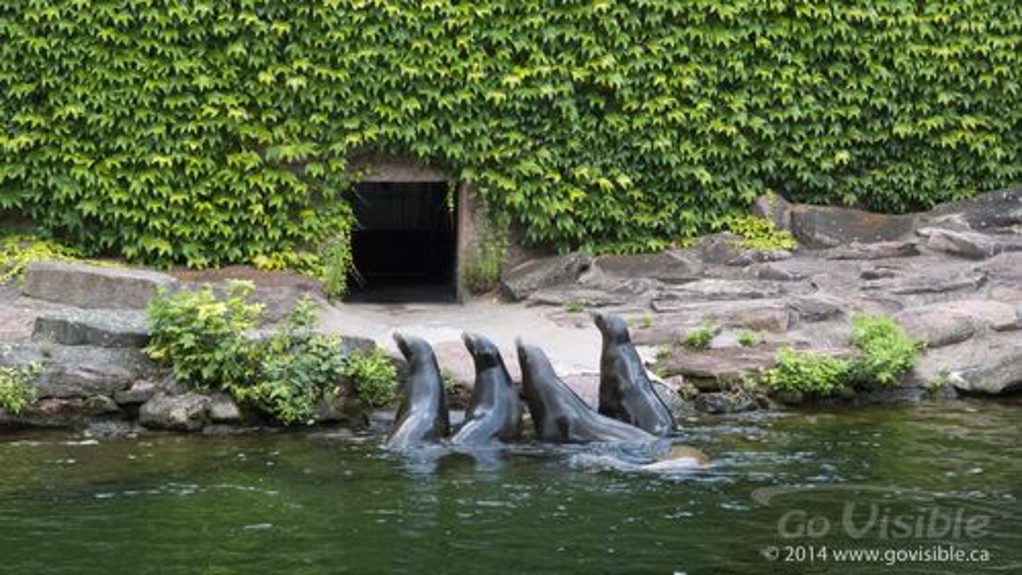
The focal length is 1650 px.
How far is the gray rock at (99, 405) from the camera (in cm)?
1334.4
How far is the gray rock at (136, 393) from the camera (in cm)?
1341.4
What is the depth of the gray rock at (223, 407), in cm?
1327.3
